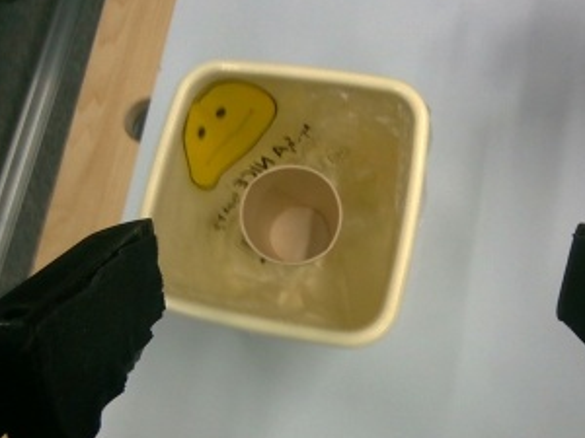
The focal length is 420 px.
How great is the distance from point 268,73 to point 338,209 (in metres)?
0.112

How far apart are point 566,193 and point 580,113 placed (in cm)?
7.6

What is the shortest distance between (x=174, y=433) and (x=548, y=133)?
42.7cm

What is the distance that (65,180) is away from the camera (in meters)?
0.467

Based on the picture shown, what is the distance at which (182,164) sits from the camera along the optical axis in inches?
11.21

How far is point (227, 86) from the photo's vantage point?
0.281 m

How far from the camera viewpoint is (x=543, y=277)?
0.344 m

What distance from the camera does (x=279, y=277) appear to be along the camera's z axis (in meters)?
0.368

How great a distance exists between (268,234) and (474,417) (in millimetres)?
230

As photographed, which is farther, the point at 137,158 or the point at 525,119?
the point at 137,158

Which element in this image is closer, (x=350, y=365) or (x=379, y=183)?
(x=379, y=183)

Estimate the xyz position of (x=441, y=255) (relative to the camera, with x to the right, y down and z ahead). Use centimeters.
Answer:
(13.1, 3.3, 36.3)

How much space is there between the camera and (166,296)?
0.240 meters

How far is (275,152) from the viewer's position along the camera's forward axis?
34.4 centimetres

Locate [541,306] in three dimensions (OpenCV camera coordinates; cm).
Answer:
(20.9, 7.4, 34.0)

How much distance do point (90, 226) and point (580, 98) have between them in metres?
0.489

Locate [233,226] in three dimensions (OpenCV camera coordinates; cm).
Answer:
(-4.9, 0.7, 36.0)

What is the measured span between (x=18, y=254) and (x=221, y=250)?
108.7 centimetres

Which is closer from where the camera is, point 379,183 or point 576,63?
point 379,183

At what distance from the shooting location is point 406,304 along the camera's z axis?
1.183ft

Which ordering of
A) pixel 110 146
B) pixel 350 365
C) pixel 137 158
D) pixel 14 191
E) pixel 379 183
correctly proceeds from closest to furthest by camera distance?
pixel 379 183
pixel 350 365
pixel 137 158
pixel 110 146
pixel 14 191

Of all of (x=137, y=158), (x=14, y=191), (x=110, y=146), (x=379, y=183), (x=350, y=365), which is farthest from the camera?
(x=14, y=191)

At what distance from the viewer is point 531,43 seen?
1.250ft
